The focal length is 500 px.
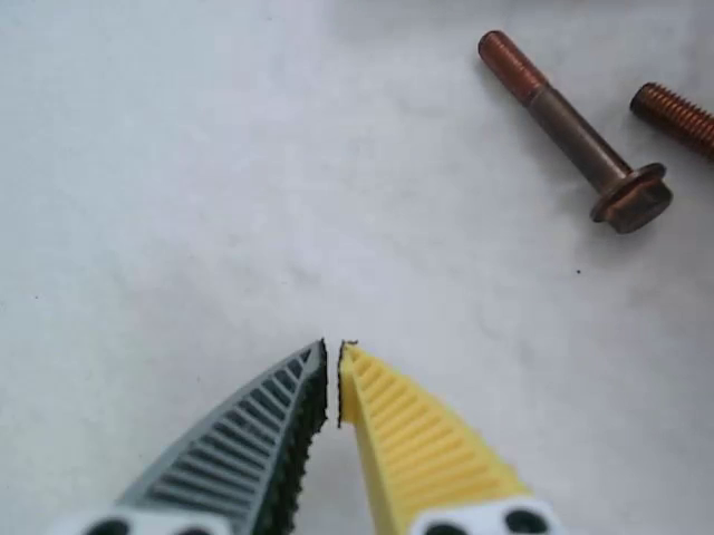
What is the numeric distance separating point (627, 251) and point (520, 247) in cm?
3.0

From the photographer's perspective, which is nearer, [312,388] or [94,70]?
[312,388]

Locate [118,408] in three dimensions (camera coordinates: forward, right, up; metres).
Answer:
(0.218, -0.102, -0.060)

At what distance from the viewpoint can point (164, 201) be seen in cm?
23.3

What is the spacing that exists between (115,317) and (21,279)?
77mm

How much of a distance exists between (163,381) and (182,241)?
61 mm

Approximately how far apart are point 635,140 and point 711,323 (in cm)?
5.8

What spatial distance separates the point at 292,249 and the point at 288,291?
0.02m

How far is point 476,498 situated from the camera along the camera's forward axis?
8.2cm

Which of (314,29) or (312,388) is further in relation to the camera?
(314,29)

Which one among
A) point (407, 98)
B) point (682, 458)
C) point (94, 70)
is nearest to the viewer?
point (682, 458)

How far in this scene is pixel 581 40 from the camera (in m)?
0.17

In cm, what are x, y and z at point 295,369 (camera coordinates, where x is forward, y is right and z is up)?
(12.1, -1.5, -2.4)

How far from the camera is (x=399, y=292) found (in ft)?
0.57

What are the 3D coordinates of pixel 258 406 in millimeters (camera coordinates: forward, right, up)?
(103, -20, -28)

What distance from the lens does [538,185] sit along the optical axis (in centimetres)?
16.3

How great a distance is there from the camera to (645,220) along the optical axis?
0.14 metres

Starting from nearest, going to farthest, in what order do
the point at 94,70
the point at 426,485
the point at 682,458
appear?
the point at 426,485 → the point at 682,458 → the point at 94,70

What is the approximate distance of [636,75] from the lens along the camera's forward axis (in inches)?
6.20

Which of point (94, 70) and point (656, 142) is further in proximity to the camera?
point (94, 70)

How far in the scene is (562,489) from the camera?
14.3 centimetres

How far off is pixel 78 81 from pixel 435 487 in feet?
0.96

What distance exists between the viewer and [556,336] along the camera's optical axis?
0.15 meters
